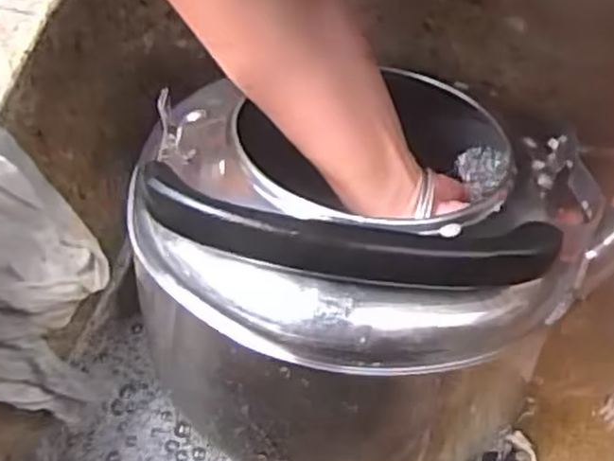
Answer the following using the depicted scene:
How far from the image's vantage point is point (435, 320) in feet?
1.02

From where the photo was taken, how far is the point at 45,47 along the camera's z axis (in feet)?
1.41

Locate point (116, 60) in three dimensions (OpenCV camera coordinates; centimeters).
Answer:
(-11.2, -10.0, 48.2)

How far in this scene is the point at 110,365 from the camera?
1.573 ft

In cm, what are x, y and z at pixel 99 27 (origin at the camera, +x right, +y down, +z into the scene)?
(-11.6, -11.4, 46.0)

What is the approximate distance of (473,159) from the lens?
1.337 feet

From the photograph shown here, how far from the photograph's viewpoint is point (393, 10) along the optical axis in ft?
1.41

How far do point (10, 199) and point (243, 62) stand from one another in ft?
0.46

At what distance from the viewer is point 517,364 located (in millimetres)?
368

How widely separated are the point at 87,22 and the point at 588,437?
1.290 feet

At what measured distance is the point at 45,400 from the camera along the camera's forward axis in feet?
1.45

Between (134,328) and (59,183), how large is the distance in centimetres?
10.7

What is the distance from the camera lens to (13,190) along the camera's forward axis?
39.7 centimetres

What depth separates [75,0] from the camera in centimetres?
43.9

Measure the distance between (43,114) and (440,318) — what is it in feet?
0.84

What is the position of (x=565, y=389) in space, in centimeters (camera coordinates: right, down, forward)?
(17.2, 10.6, 45.7)
